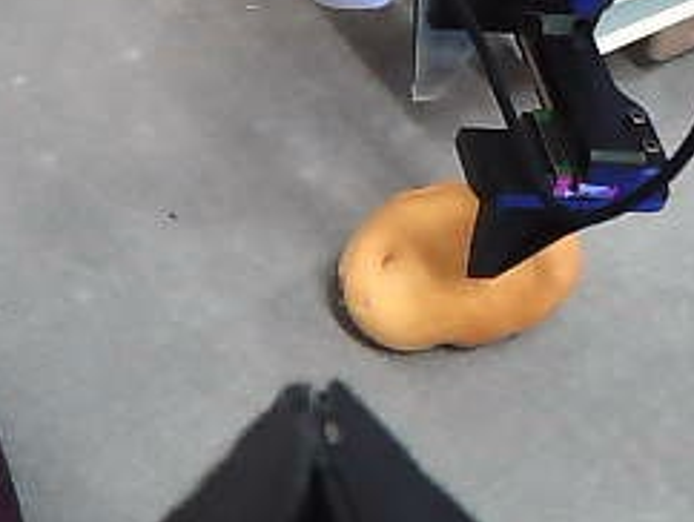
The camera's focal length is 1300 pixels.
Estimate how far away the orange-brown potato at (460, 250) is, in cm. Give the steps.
True span ≈ 6.3 cm
Opposite edges: (460, 184), (460, 345)
Span in pixels = 345 - 184 = 161 px
Distance from the camera = focal length × true span / span in pixels = 1300 × 6.3 / 161 = 50.9 cm
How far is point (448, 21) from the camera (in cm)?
43.7
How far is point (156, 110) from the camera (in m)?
0.60
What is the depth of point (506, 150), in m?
0.42
